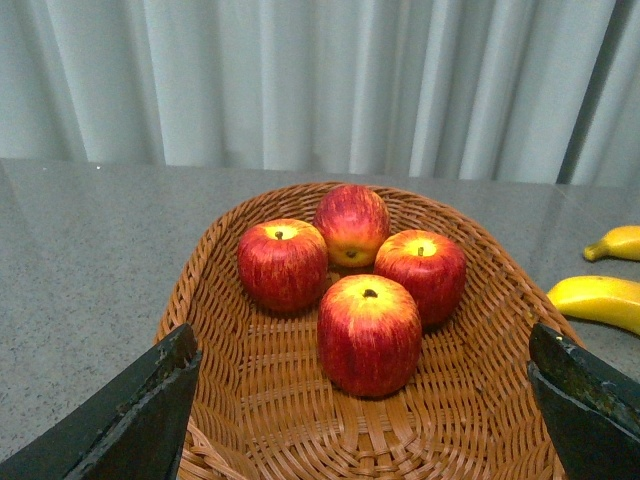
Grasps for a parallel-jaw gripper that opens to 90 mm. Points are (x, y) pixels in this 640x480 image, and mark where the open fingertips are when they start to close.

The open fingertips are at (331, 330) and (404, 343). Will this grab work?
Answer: No

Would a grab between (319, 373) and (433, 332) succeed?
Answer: Yes

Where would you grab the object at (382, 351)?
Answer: [[301, 327], [436, 346]]

